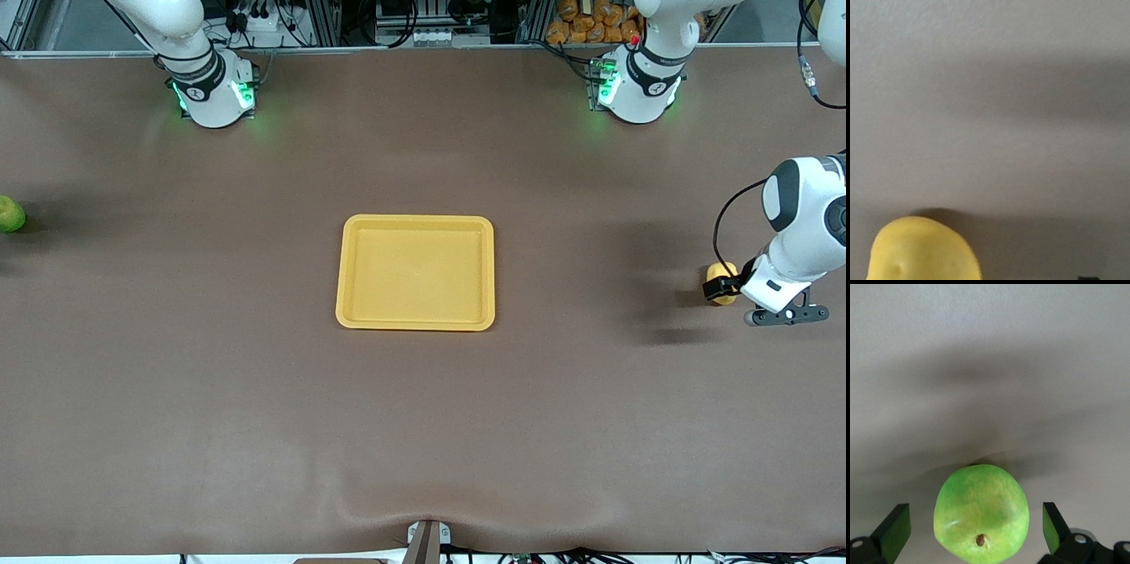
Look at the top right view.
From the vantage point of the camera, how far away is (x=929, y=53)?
0.667 ft

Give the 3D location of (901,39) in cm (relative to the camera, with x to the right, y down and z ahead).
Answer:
(-4.1, -4.6, 20.3)

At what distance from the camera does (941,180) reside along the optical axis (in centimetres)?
21.6

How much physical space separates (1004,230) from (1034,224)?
0.049 ft

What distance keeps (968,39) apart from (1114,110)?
73mm

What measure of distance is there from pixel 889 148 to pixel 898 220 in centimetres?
3.6

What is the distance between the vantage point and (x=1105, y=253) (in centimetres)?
21.8

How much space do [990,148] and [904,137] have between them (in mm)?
42

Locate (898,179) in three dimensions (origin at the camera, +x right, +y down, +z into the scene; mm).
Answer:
(-45, 19, 217)

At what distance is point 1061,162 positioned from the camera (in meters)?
0.21

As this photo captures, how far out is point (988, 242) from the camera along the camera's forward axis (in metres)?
0.22

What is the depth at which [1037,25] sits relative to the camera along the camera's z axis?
0.20 m

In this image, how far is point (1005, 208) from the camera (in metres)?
0.22

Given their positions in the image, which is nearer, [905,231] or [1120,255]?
[905,231]

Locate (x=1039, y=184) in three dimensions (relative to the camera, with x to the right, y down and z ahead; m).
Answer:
(0.024, 0.021, 0.213)

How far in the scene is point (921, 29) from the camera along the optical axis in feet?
0.66

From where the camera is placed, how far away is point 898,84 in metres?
0.21

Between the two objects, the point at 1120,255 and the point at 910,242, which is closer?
the point at 910,242

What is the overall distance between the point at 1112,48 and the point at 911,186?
11.4 centimetres
